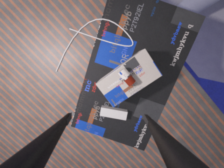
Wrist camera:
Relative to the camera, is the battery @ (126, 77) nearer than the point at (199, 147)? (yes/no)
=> Yes
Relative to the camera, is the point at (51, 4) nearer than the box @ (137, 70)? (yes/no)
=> No
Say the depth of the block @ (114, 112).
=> Roughly 46.3 centimetres
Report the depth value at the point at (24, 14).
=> Roughly 43.3 centimetres
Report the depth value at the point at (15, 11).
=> Roughly 43.2 centimetres
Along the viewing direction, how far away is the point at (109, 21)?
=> Roughly 42.1 centimetres
